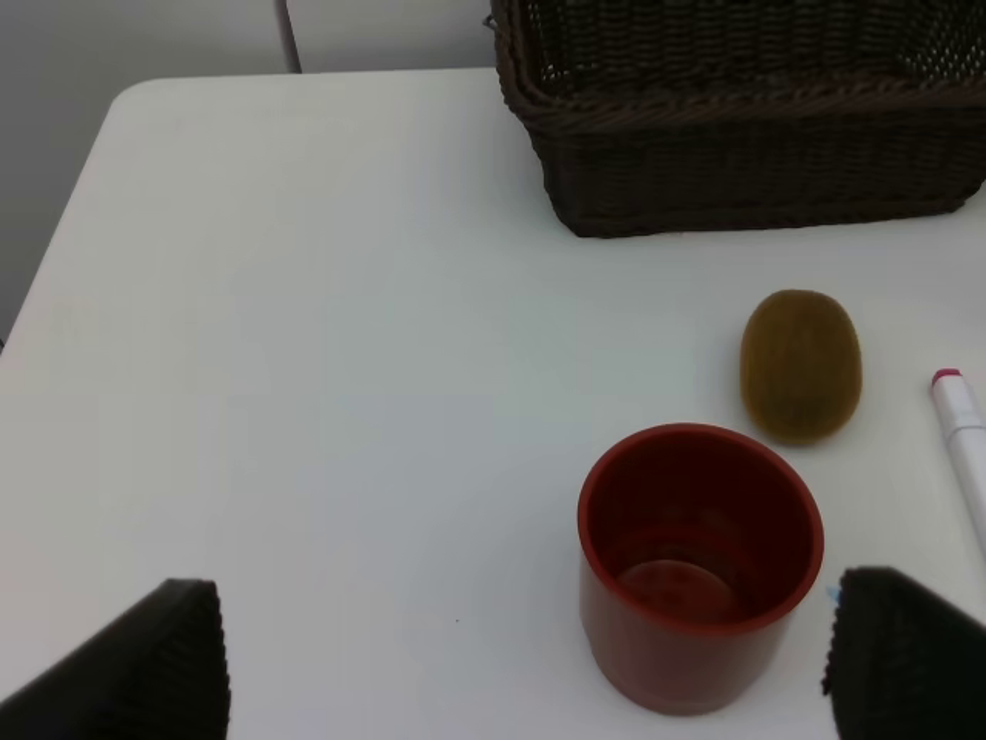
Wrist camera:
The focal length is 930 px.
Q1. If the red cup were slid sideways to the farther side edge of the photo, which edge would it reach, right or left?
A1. Left.

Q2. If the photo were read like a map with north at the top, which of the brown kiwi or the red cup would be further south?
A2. The red cup.

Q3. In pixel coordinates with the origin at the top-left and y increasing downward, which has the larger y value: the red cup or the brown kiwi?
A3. The red cup.

